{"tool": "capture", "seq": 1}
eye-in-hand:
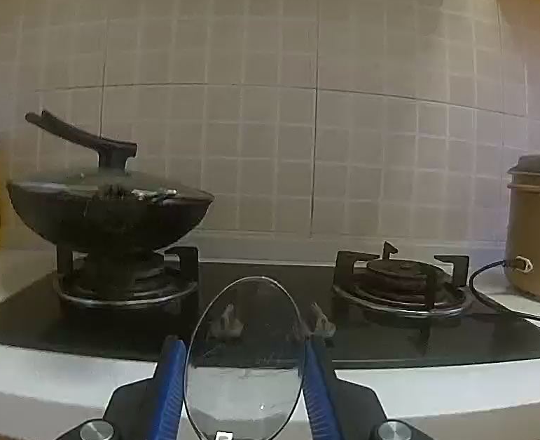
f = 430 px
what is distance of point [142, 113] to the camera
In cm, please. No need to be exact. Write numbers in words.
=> eighty-six centimetres
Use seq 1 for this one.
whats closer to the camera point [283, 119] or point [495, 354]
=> point [495, 354]
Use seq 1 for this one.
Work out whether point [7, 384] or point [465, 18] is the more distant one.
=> point [465, 18]
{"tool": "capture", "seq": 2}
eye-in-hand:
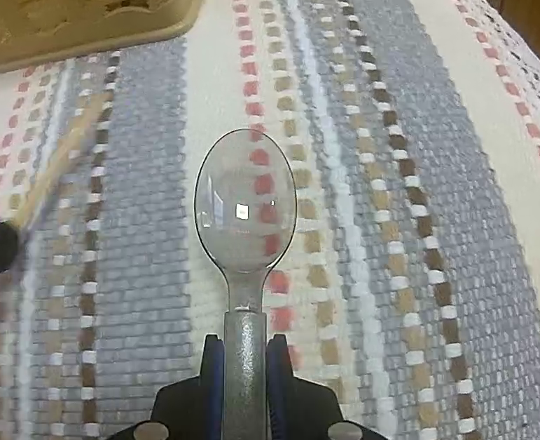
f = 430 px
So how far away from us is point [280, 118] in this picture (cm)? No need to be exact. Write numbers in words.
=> eighteen centimetres
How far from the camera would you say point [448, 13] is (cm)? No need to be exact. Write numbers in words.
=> twenty-one centimetres
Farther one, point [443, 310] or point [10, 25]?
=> point [10, 25]
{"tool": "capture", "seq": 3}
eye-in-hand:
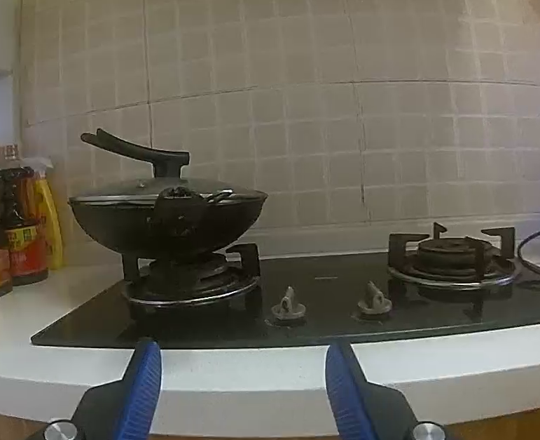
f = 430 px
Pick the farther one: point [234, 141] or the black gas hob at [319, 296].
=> point [234, 141]
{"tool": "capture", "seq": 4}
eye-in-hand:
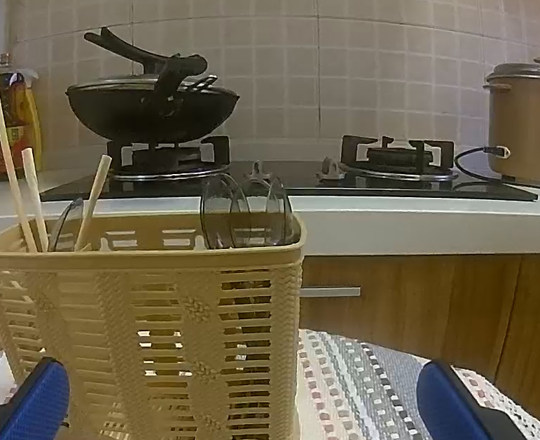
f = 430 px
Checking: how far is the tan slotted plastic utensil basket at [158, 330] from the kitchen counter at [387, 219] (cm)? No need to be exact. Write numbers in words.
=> thirty-two centimetres
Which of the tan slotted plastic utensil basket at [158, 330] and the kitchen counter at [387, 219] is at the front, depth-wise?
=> the tan slotted plastic utensil basket
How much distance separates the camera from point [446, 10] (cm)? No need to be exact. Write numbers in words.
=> ninety-six centimetres
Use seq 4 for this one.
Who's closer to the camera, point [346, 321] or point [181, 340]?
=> point [181, 340]
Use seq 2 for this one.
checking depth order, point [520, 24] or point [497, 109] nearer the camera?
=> point [497, 109]
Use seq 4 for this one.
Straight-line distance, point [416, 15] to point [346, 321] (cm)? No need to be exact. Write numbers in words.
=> eighty-four centimetres
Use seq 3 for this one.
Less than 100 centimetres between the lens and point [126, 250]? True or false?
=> true
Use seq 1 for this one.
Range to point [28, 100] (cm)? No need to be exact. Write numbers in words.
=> eighty-four centimetres
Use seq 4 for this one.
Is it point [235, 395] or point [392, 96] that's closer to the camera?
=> point [235, 395]
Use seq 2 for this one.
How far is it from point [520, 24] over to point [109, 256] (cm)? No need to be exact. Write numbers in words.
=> fifty-seven centimetres
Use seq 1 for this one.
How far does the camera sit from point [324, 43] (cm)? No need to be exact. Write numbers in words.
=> eighty-five centimetres
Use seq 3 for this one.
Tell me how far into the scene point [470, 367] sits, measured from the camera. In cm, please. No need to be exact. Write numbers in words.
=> thirty-four centimetres
